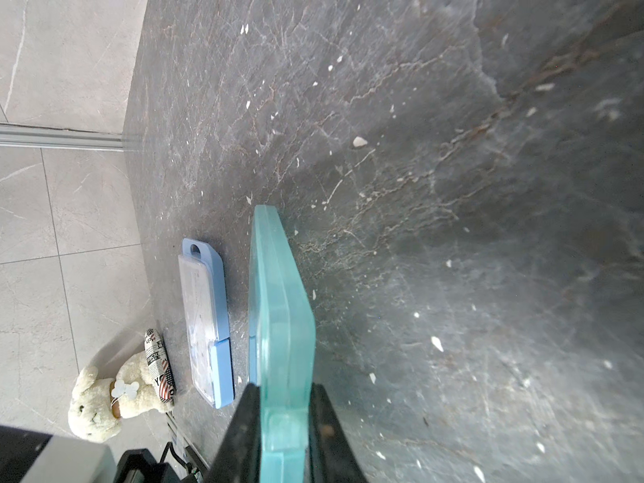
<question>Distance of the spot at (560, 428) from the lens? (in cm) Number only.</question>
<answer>11.3</answer>
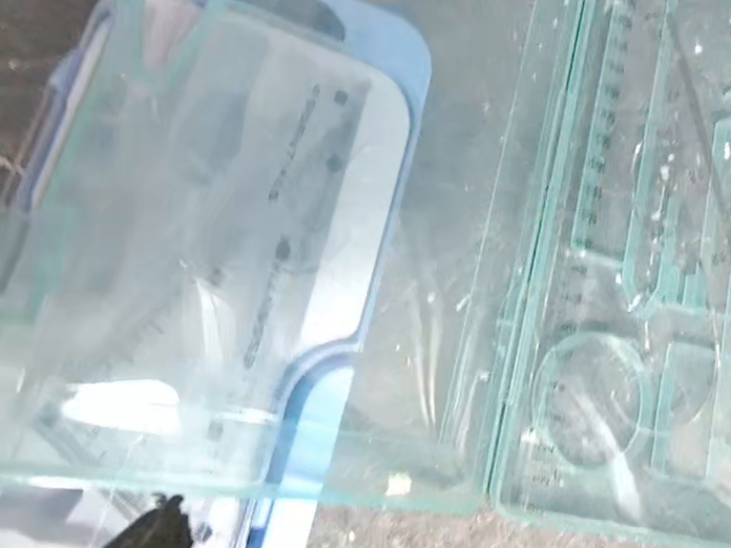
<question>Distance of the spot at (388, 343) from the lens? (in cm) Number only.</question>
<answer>25.5</answer>
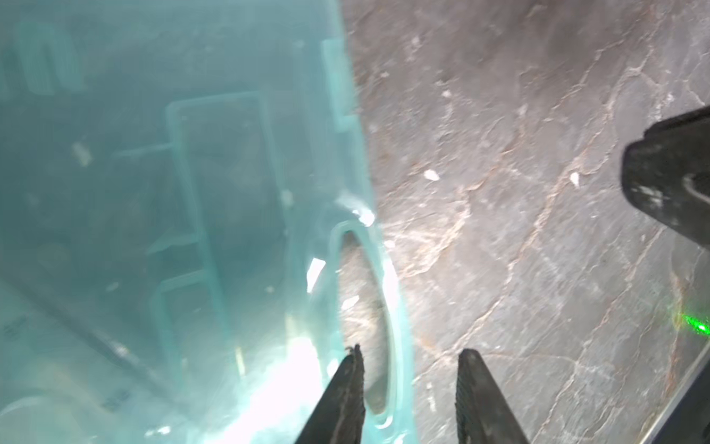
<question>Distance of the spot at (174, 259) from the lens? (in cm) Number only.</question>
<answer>13.1</answer>
